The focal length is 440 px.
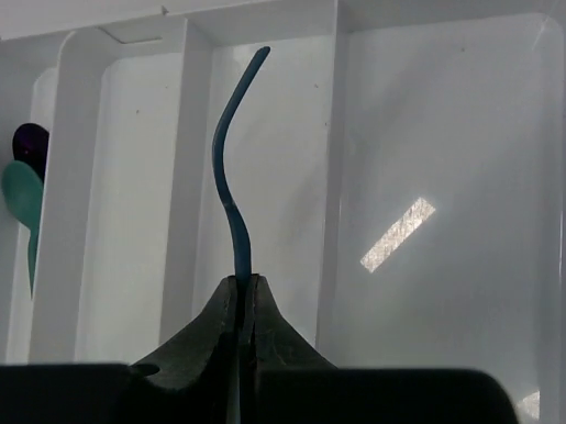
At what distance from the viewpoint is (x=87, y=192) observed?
0.270m

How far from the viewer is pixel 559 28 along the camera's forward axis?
20.3 cm

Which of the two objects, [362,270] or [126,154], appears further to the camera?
[126,154]

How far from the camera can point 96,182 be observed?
0.895 ft

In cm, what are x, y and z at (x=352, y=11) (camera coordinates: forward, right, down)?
(22.0, 3.4, -9.9)

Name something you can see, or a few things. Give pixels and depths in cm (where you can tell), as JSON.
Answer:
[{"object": "dark blue utensil", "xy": [220, 164]}, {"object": "white tray", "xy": [457, 131], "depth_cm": 21.2}]

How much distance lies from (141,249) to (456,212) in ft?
0.571

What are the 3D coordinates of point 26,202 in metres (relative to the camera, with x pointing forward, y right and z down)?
(0.270, -0.164, -0.006)

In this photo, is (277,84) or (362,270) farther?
(277,84)

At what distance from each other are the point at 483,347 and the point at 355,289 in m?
0.062

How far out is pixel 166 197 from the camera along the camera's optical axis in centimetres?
25.5

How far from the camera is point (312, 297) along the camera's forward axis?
220 millimetres

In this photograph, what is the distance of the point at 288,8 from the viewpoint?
22.0cm

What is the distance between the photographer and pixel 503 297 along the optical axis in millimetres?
195

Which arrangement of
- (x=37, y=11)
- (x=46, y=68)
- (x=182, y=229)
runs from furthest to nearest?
(x=37, y=11) → (x=46, y=68) → (x=182, y=229)

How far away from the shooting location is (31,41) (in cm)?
26.5

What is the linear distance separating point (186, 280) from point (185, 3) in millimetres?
174

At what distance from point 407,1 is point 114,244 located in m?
0.207
